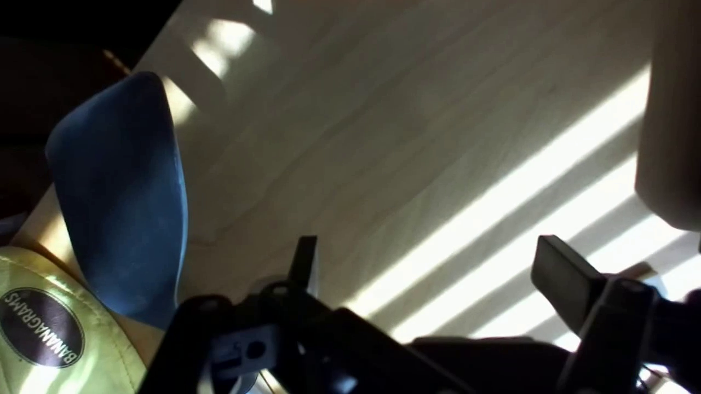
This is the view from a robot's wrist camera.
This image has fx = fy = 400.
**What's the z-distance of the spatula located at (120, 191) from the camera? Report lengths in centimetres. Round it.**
20 cm

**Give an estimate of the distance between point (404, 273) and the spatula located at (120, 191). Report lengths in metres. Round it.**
0.15 m

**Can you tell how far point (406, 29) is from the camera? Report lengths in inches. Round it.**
7 in

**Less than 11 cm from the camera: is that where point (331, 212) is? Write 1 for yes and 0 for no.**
0

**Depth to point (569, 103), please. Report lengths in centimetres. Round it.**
18 cm

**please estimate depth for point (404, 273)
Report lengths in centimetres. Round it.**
22 cm

